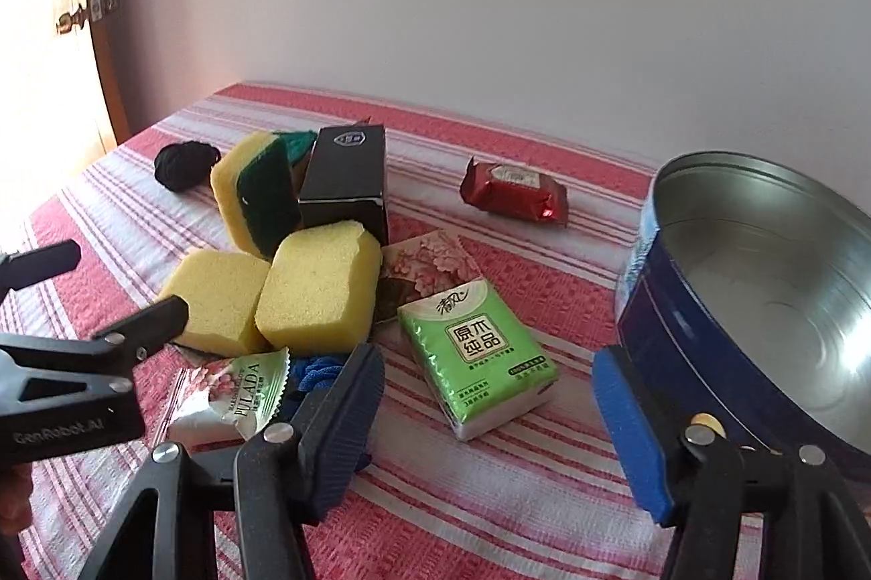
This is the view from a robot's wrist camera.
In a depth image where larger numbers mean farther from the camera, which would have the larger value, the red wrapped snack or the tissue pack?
the red wrapped snack
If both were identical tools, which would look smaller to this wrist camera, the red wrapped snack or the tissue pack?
the red wrapped snack
